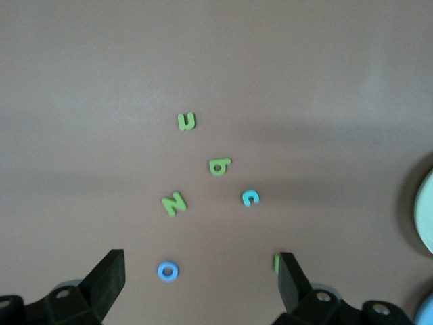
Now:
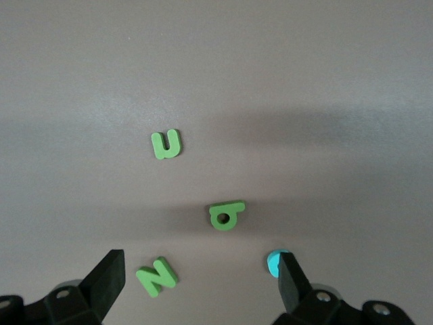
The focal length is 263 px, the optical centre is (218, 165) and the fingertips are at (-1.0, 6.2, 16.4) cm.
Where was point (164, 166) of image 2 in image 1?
[184, 135]
